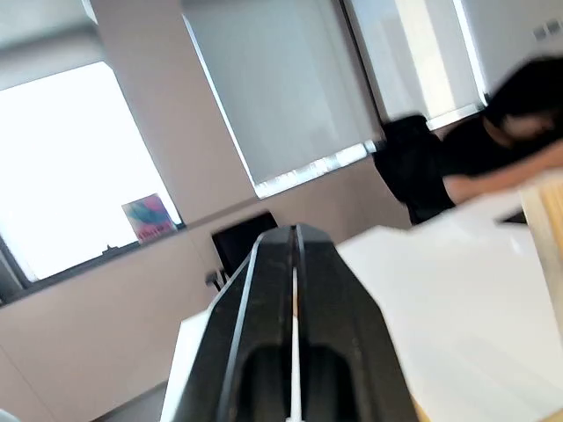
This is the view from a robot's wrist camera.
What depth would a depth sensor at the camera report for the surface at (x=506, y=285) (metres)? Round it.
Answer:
0.41
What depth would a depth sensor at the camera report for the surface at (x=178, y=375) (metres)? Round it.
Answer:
0.52
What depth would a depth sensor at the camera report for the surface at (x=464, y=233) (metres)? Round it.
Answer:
0.60
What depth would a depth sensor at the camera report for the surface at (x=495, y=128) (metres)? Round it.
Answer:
0.91
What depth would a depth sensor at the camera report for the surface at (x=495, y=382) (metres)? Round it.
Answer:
0.28
